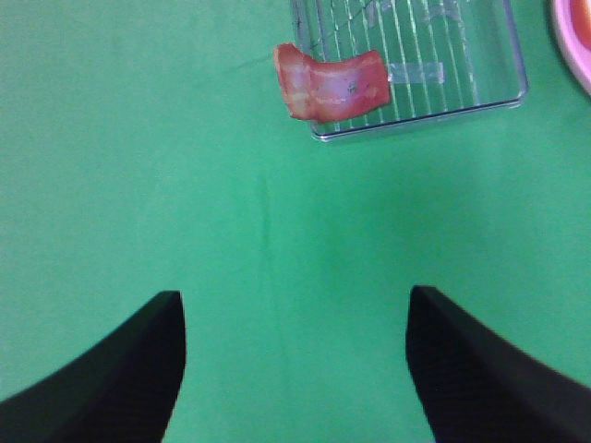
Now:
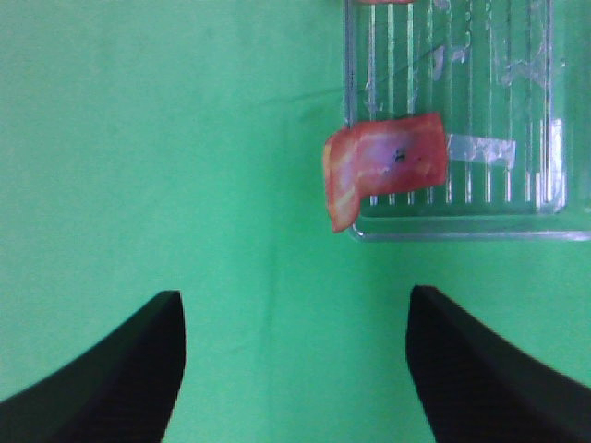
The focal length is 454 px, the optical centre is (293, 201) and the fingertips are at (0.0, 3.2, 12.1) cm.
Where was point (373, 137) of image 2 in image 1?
[327, 75]
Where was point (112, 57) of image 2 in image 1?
[122, 51]
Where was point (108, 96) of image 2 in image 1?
[121, 80]
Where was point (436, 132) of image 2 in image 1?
[377, 63]
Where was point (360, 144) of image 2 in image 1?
[315, 75]
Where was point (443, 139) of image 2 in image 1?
[384, 68]
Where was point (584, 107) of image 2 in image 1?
[491, 29]
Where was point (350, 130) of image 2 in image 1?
[299, 52]
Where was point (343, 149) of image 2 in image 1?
[292, 61]
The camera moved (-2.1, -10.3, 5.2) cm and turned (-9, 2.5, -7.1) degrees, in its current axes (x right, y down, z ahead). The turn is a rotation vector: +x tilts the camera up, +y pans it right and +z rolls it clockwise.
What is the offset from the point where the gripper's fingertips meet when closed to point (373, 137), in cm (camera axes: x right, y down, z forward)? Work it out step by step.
Match in image 1: (327, 75)
Lens distortion: small
Corrected for the turn = (327, 75) rotated by (9, -2.5, 7.1) degrees = (329, -1)
Parallax in y = -1 - 137 = -138 px
Pixels from centre = -1 - 201 = -202 px
Depth = (focal length * move down - pixels from centre * move ahead) / parallax = (454 * (-10.3) - (-202) * 5.2) / (-138) = (-4676.2 - (-1050.4)) / (-138) = -3625.8 / (-138) = 26.3 cm
Right of the camera = (x - centre x) * depth / focal length = (373 - 293) * 26.3 / 454 = 4.6 cm
Down from the camera = (y - centre y) * depth / focal length = (137 - 201) * 26.3 / 454 = -3.7 cm
From the fingertips = (right, down, depth) - fingertips = (4.6, -3.7, 26.3) - (0.0, 3.2, 12.1) = (4.6, -6.9, 14.2) cm
Is that point where the fingertips would close? no
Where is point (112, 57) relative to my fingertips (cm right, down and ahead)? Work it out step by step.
Match in image 1: (122, 51)
Lens distortion: small
Corrected for the turn = (122, 51) rotated by (9, -2.5, 7.1) degrees = (112, -60)
Parallax in y = -60 - 57 = -117 px
Pixels from centre = -60 - 201 = -261 px
Depth = (focal length * move down - pixels from centre * move ahead) / parallax = (454 * (-10.3) - (-261) * 5.2) / (-117) = (-4676.2 - (-1357.2)) / (-117) = -3319 / (-117) = 28.4 cm
Right of the camera: about -11.2 cm
Down from the camera: about -8.9 cm
From the fingertips = (right, down, depth) - fingertips = (-11.2, -8.9, 28.4) - (0.0, 3.2, 12.1) = (-11.2, -12.1, 16.3) cm
Is that point where the fingertips would close? no
